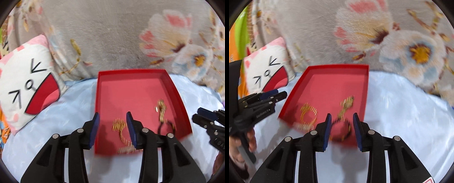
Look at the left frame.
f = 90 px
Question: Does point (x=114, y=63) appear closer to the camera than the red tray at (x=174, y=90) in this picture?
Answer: No

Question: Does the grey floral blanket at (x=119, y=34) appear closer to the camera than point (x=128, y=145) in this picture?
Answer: No

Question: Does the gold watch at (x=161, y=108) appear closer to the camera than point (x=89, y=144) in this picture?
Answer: No

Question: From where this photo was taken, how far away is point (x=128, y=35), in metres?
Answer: 0.218 metres

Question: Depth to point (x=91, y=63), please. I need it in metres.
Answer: 0.309 metres

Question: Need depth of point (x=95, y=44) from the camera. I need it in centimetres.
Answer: 25.1 centimetres

